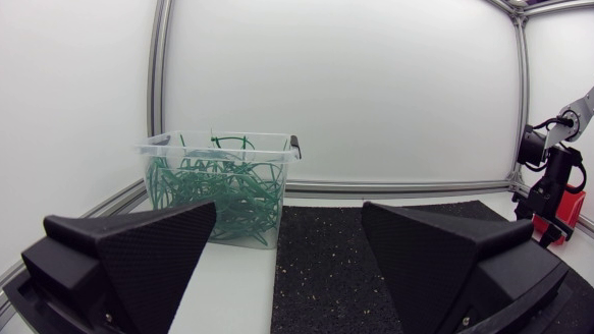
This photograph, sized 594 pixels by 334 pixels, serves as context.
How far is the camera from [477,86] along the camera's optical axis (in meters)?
0.587

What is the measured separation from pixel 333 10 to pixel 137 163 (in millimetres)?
678

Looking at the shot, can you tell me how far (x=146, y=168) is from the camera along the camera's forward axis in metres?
0.330

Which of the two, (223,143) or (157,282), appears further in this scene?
(223,143)

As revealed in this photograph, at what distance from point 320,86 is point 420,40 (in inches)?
13.91

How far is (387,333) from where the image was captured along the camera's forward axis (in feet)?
0.647

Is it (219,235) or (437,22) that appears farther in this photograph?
(437,22)

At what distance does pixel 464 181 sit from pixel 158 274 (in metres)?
0.881

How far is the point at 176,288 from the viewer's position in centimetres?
7.7

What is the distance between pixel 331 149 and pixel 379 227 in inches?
21.47

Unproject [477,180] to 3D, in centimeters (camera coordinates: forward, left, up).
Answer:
(67.6, -67.8, -6.6)

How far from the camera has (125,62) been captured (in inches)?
15.67

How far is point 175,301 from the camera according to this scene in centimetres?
7.5

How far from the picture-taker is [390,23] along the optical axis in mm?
534

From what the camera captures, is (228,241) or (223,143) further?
(223,143)

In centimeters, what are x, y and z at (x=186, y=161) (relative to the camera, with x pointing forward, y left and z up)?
(31.4, 16.2, 0.6)

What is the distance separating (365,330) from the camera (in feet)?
0.677
